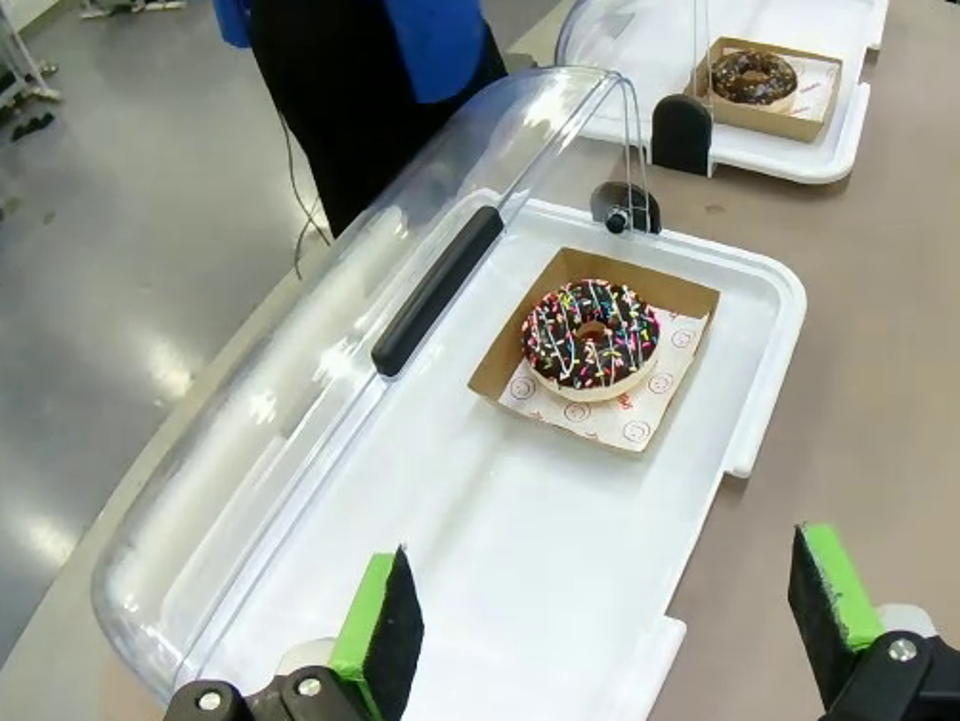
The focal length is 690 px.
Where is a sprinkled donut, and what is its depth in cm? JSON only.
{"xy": [589, 337], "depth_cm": 46.5}
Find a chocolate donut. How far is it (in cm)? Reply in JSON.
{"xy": [756, 79], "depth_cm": 64.6}
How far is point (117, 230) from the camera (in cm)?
214.5
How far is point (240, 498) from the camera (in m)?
0.250
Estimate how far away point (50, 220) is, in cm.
226.7
